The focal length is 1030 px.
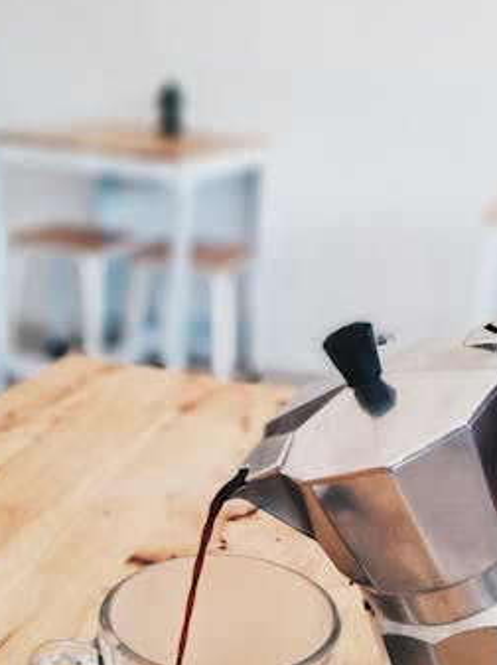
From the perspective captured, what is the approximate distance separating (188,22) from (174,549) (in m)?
3.30

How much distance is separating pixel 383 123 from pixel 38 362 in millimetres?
1463

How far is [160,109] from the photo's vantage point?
3.68 meters

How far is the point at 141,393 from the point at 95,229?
2431 mm

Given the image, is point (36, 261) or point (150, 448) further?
point (36, 261)

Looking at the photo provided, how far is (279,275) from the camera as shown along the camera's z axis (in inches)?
156

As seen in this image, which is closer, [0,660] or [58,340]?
[0,660]

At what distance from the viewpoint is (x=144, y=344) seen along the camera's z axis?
377cm

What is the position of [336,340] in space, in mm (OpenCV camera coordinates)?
(42, 4, 496)

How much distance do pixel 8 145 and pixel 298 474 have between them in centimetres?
289

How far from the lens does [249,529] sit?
892 mm

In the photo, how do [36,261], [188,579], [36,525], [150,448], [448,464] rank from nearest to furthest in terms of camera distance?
1. [448,464]
2. [188,579]
3. [36,525]
4. [150,448]
5. [36,261]

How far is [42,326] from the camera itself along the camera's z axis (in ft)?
14.2

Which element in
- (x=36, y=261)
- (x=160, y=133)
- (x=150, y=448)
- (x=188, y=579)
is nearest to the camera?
(x=188, y=579)

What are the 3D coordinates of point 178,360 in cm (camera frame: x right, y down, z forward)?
(-22, 9, 326)

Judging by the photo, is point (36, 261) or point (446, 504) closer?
point (446, 504)

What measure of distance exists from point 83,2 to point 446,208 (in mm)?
1565

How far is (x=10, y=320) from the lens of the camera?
433cm

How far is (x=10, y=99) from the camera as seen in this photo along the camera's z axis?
13.8ft

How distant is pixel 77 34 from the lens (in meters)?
4.02

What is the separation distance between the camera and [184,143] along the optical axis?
3.40 meters

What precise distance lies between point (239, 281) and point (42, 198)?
877mm

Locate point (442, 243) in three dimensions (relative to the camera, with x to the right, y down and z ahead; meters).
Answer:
(0.70, -0.32, 3.73)
